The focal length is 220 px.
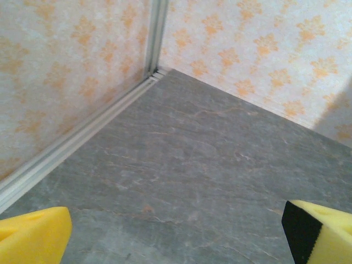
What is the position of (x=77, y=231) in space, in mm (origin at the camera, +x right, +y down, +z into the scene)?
(-136, 140, 305)

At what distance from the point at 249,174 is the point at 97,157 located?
298 mm

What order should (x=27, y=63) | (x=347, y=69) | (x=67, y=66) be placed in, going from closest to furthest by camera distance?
(x=27, y=63) → (x=67, y=66) → (x=347, y=69)

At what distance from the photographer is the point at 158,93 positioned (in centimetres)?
57.1

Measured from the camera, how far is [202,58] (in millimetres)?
617

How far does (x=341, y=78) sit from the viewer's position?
0.496 m

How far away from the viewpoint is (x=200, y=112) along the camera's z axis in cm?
55.0

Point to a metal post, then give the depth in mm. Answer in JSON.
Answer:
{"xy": [155, 33], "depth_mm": 607}

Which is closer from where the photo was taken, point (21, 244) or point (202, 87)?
point (21, 244)

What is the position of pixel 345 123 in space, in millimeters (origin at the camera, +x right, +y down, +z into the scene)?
(440, -22, 547)

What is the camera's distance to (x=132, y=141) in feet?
1.440

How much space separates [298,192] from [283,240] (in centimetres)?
12.0

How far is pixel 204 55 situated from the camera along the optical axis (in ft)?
1.998

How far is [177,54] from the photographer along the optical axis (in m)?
0.644

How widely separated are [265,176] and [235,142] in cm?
9.7

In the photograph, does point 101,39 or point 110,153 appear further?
point 101,39

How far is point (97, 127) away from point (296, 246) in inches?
16.73

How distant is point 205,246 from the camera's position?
32.5 centimetres
